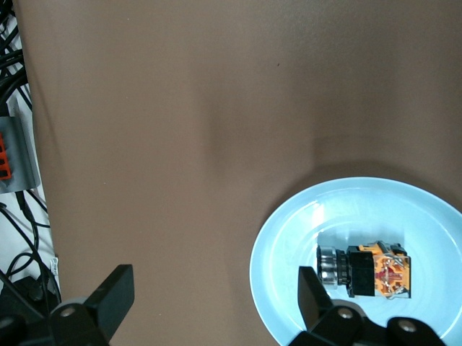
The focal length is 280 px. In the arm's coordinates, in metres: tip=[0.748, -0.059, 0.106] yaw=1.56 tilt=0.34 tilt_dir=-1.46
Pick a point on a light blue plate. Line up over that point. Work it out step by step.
Light blue plate: at (288, 237)
Spot straight below the gripper: (260, 227)
Offset right in the image: about 0.027 m
Offset up in the image: about -0.006 m
Image right, in the arm's axes = (cos(yaw), sin(yaw)) = (cos(1.56), sin(1.56)) = (0.011, 1.000)
Image up, in the arm's axes = (-sin(yaw), cos(yaw)) = (-1.000, 0.011)
Move = offset right * image right + offset up * image up = 0.027 * (0.011, 1.000) + (-0.006) * (-1.000, 0.011) = (0.006, 0.027) m
Goal = tip + move = (0.748, -0.059) + (0.006, 0.027) = (0.754, -0.032) m
Distance to move = sqrt(0.006^2 + 0.027^2) = 0.028 m
Lined up already (within 0.02 m)? 0.028 >= 0.02, so no
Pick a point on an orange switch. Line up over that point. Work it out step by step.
Orange switch: at (364, 270)
Spot straight below the gripper: (260, 227)
Offset right in the image: about 0.089 m
Offset up in the image: about -0.019 m
Image right, in the arm's axes = (cos(yaw), sin(yaw)) = (cos(1.56), sin(1.56)) = (0.011, 1.000)
Image up, in the arm's axes = (-sin(yaw), cos(yaw)) = (-1.000, 0.011)
Move = offset right * image right + offset up * image up = 0.089 * (0.011, 1.000) + (-0.019) * (-1.000, 0.011) = (0.020, 0.089) m
Goal = tip + move = (0.748, -0.059) + (0.020, 0.089) = (0.768, 0.030) m
Distance to move = sqrt(0.020^2 + 0.089^2) = 0.091 m
Lined up already (within 0.02 m)? 0.091 >= 0.02, so no
